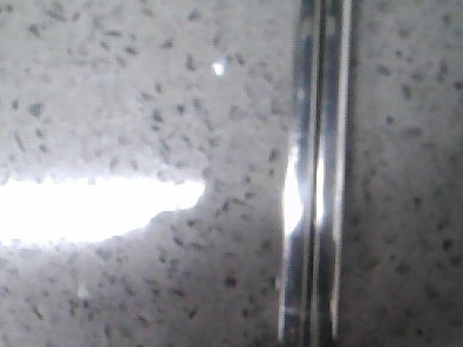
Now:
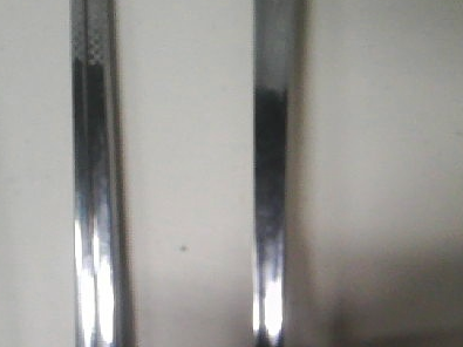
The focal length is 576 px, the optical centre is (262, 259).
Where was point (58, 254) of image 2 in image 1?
out of view
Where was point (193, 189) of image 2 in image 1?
out of view
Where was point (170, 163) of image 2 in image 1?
out of view
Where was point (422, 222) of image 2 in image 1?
out of view
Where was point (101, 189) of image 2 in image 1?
out of view
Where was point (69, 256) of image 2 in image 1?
out of view
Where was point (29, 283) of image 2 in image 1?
out of view
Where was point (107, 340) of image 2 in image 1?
out of view
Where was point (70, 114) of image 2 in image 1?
out of view
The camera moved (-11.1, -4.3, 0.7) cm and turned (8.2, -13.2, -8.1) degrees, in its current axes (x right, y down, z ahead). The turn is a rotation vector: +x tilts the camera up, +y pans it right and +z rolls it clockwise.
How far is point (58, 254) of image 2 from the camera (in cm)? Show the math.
Same point in image 1: out of view, so can't triangulate
Estimated depth ≈ 14.3 cm
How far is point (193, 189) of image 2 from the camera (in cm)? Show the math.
Same point in image 1: out of view, so can't triangulate
Estimated depth ≈ 13.1 cm
